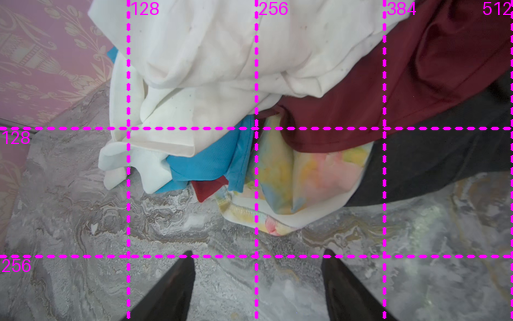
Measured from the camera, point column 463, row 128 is 11.7 cm away.
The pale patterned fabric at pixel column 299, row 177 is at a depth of 14.1 cm.
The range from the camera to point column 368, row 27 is 11.3 cm.
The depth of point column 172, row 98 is 17.0 cm.
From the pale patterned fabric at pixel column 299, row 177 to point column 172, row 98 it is 13.3 cm.
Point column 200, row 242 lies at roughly 22.9 cm from the camera.
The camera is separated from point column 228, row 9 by 9.4 cm.
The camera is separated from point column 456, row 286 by 13.4 cm.
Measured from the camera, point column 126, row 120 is 19.9 cm away.
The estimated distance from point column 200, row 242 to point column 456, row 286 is 23.4 cm.
